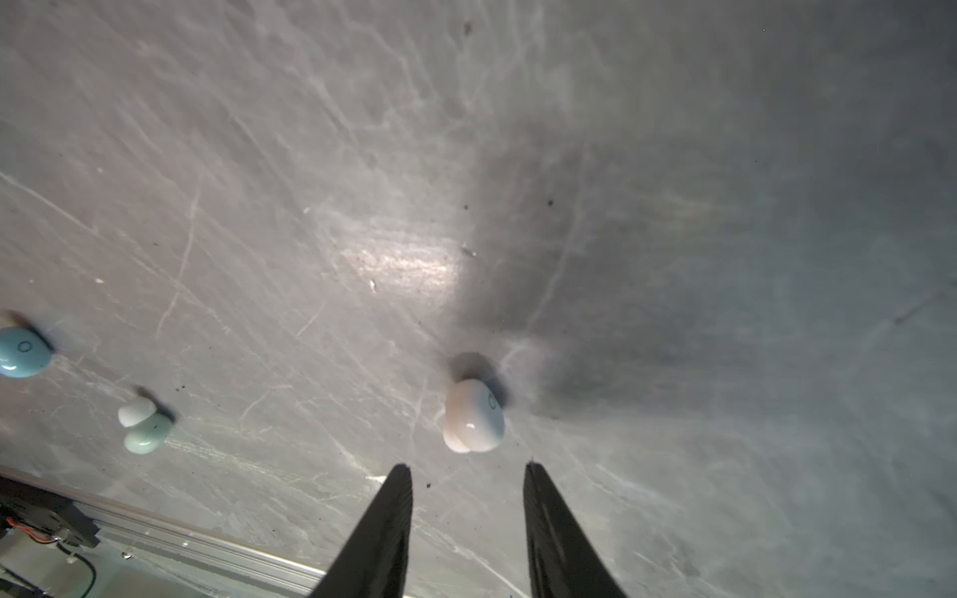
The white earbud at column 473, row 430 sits 3.8 inches from the camera.
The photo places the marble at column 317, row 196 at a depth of 3.3 inches.
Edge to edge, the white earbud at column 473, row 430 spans 0.7 inches.
